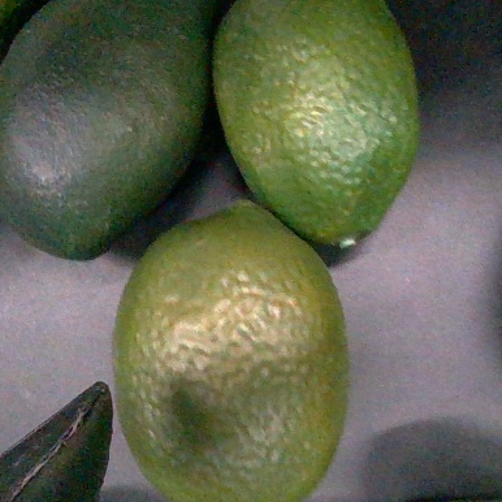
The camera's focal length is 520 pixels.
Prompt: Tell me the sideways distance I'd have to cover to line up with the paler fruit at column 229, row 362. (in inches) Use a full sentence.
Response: Measured left/right from the fingertips, the paler fruit at column 229, row 362 sits 0.8in left.

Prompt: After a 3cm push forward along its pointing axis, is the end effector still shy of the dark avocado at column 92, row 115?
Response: Yes

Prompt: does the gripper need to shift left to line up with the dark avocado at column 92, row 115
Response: Yes

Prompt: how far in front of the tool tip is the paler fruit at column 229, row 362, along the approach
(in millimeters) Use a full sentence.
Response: The remaining forward travel before the fingers are even with the paler fruit at column 229, row 362 is 23mm.

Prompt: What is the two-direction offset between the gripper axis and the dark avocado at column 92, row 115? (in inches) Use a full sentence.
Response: To line the gripper up with the dark avocado at column 92, row 115 in its own frame, it should move 2.2in left and 1.7in up.

